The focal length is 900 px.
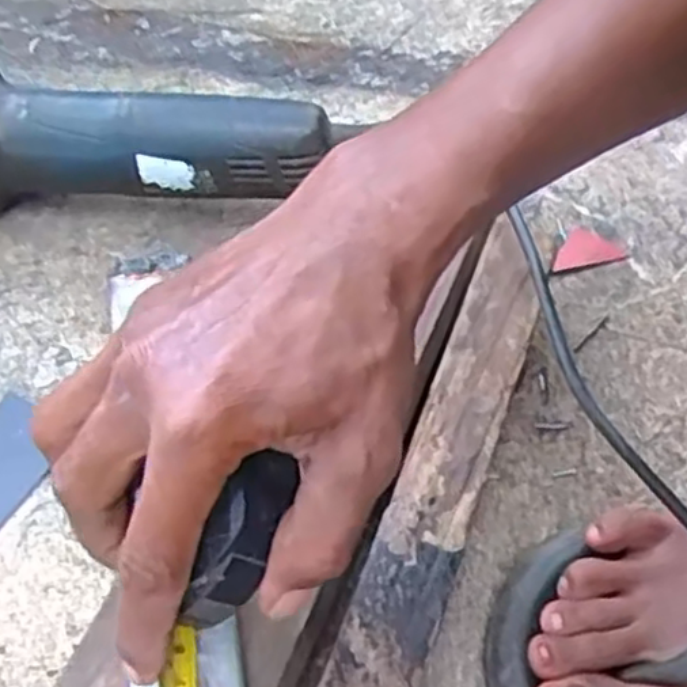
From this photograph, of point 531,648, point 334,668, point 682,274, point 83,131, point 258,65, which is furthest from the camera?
point 258,65

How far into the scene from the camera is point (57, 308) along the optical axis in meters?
0.475

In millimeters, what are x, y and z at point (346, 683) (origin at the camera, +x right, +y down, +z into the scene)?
(1, 124, 333)

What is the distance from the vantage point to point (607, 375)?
19.19 inches

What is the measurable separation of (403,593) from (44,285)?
261 mm

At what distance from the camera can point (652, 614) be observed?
1.236 feet

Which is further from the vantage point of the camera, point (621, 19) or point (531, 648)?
point (531, 648)

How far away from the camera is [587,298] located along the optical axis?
1.688 ft

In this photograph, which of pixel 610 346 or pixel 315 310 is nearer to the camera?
pixel 315 310

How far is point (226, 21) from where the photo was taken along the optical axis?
0.618 metres

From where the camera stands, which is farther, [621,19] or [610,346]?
[610,346]

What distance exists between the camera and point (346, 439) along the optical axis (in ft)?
0.835

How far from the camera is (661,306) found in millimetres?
518

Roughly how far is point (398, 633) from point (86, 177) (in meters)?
0.297

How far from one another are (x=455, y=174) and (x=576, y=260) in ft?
0.921

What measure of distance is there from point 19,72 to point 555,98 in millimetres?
417

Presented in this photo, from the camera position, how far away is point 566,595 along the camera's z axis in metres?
0.387

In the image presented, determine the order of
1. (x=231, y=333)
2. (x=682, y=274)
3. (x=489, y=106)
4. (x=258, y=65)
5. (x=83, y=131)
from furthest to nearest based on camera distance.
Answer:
1. (x=258, y=65)
2. (x=682, y=274)
3. (x=83, y=131)
4. (x=489, y=106)
5. (x=231, y=333)

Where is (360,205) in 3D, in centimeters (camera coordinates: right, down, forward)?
(0.5, -4.2, 26.9)

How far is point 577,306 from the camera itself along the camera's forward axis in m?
0.511

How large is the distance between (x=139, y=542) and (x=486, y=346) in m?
0.223

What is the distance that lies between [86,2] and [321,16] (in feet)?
0.547

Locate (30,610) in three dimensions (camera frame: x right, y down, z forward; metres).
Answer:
(-0.136, 0.116, 0.389)
